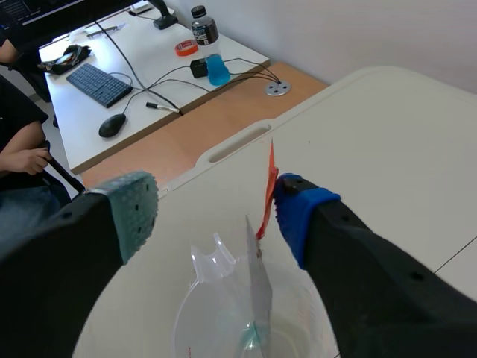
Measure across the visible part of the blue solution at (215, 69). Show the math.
Real span: about 9.5 cm
Opposite edges: (209, 56), (223, 84)
Span in the image = sqrt((223 - 209)^2 + (84 - 56)^2) = 31 px
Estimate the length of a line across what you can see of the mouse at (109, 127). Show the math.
Real span: about 10.0 cm
Opposite edges: (101, 136), (123, 114)
Span in the image = sqrt((123 - 101)^2 + (136 - 114)^2) = 31 px
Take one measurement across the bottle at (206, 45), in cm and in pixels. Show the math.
Real span: about 6.1 cm
Opposite edges: (199, 48), (218, 42)
Span in the image = sqrt((218 - 199)^2 + (48 - 42)^2) = 20 px
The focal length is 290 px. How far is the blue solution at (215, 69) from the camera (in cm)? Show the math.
Distance = focal length * real span / span in the image = 290 * 9.5 / 31 = 88.9 cm
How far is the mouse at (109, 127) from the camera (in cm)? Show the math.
Distance = focal length * real span / span in the image = 290 * 10.0 / 31 = 93.5 cm
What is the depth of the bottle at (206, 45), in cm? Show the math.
Distance = focal length * real span / span in the image = 290 * 6.1 / 20 = 88.5 cm
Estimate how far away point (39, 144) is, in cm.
113.0
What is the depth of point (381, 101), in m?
0.41
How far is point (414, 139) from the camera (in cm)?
35.3
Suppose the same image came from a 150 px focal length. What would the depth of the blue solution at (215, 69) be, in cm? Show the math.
Distance = focal length * real span / span in the image = 150 * 9.5 / 31 = 46.0 cm
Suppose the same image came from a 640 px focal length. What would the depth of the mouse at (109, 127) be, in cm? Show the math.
Distance = focal length * real span / span in the image = 640 * 10.0 / 31 = 206.5 cm
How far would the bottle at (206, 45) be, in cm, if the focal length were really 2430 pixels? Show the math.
Distance = focal length * real span / span in the image = 2430 * 6.1 / 20 = 741.1 cm
